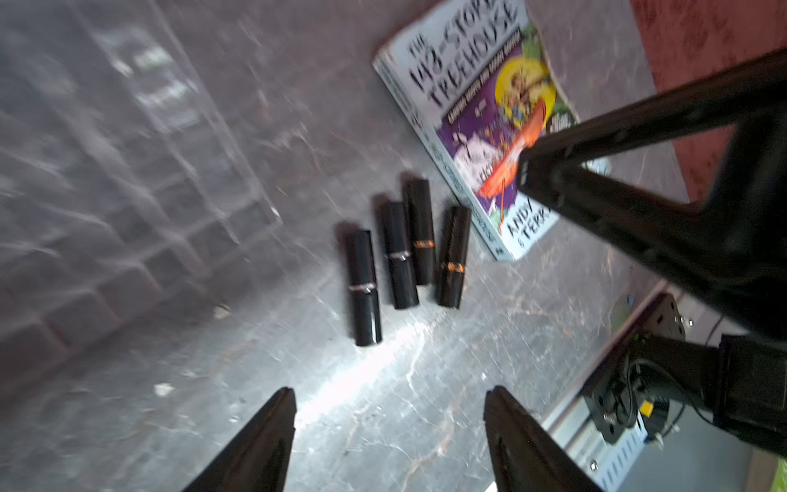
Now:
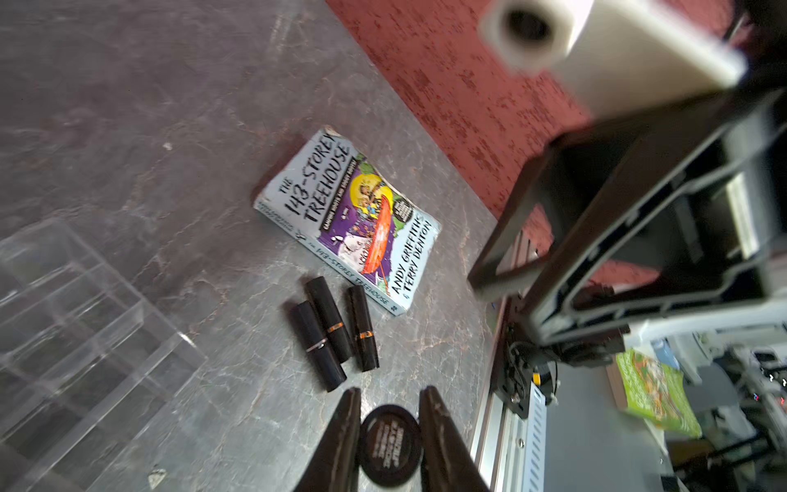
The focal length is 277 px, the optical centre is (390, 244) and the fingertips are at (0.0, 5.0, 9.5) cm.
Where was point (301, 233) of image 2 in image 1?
[418, 117]
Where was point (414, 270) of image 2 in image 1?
[544, 215]
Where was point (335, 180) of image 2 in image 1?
[483, 57]
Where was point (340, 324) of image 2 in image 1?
[430, 243]
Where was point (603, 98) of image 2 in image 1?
out of view
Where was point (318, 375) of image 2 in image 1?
[390, 286]
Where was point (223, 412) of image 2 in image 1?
[289, 280]
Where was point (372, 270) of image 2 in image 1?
[490, 194]
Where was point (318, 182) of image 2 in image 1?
[459, 52]
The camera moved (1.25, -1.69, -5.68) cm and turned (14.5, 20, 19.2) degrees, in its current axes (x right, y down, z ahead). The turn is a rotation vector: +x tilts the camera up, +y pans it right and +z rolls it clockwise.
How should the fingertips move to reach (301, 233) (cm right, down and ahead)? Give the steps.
In image 1: (418, 117)
Lens distortion: small, but non-square pixels can throw off triangulation
Estimated depth ~ 28.3 cm
Right of the camera = (x - centre x) * depth / focal length = (301 - 390) * 28.3 / 277 = -9.1 cm
Down from the camera = (y - centre y) * depth / focal length = (233 - 244) * 28.3 / 277 = -1.1 cm
Offset = (right, down, depth) - fingertips = (-9.1, -1.1, 28.3) - (0.0, 5.0, 9.5) = (-9.1, -6.1, 18.8) cm
Between the fingers? no
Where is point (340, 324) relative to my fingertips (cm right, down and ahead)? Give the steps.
In image 1: (430, 243)
Lens distortion: small
Without the rotation = (430, 243) rotated by (-14.5, -20, -19.2) degrees = (343, 317)
Disparity in y = 317 - 324 = -7 px, too small to triangulate
Estimated depth ~ 26.3 cm
Right of the camera ~ -4.7 cm
Down from the camera ~ 7.1 cm
Offset = (right, down, depth) - fingertips = (-4.7, 7.1, 26.3) - (0.0, 5.0, 9.5) = (-4.7, 2.1, 16.8) cm
Between the fingers? no
